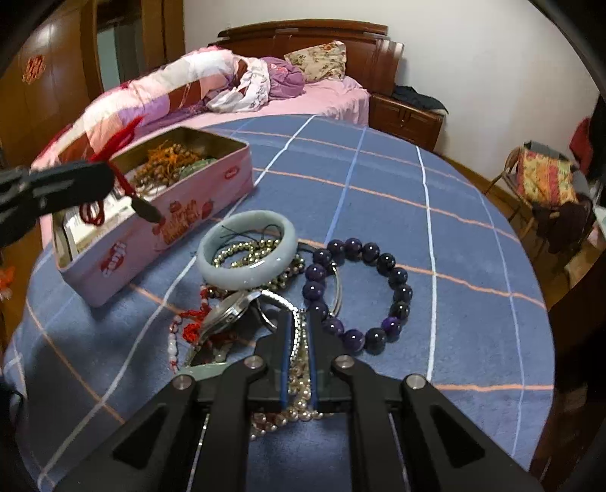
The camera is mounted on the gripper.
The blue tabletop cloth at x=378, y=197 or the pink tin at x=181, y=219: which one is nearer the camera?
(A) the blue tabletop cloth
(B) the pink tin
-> B
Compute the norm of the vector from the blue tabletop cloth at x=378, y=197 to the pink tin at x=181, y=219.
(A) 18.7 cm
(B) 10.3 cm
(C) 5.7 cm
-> A
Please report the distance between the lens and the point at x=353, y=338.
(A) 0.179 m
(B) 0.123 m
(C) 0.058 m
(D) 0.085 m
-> B
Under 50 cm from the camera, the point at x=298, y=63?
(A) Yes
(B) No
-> B
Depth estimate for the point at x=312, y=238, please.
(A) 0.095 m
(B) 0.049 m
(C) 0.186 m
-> C
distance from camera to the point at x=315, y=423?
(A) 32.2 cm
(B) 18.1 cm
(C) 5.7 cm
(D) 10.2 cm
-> D
